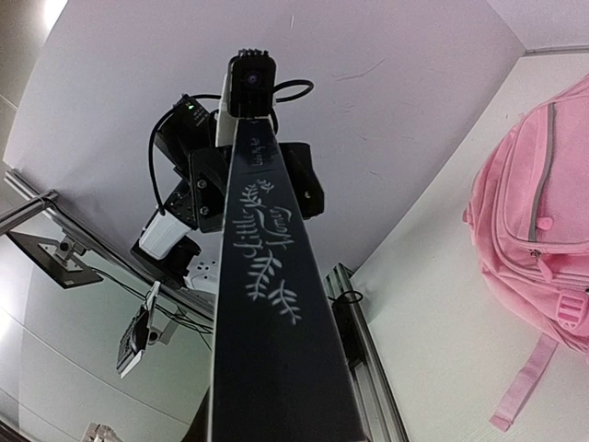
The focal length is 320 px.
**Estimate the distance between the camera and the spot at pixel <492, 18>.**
21.4 inches.

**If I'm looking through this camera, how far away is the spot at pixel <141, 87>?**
23.6 inches.

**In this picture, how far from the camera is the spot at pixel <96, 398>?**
53.1 inches.

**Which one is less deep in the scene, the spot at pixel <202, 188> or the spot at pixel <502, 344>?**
The spot at pixel <202, 188>.

